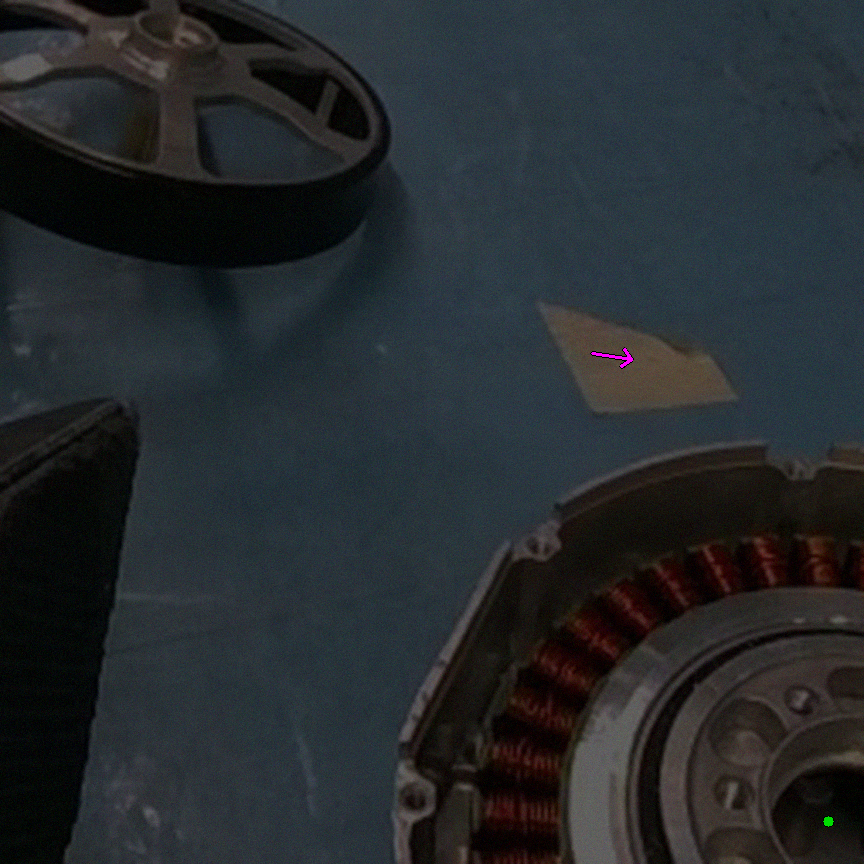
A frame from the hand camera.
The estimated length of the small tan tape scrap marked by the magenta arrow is 29 millimeters.
